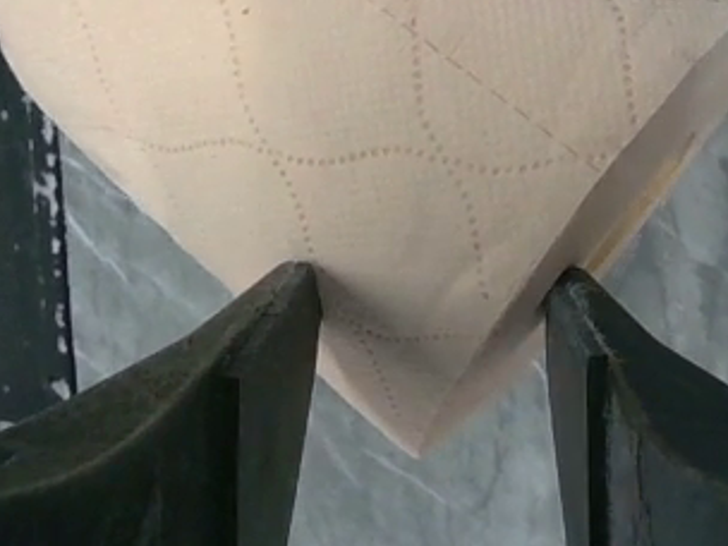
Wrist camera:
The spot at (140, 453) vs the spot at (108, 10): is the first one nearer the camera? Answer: Yes
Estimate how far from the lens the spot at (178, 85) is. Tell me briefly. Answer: 14.9 cm or so.
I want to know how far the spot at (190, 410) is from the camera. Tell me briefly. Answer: Close to 9.2 cm.
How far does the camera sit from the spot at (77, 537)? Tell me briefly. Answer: It's 5.1 cm away.
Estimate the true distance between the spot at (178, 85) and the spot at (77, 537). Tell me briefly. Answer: That's roughly 10.8 cm.
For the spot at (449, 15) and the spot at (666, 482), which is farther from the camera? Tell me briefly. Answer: I think the spot at (449, 15).
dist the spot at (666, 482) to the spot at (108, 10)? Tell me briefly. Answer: About 12.0 cm, straight-line.
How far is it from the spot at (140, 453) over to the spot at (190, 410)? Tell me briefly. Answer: I get 1.4 cm.
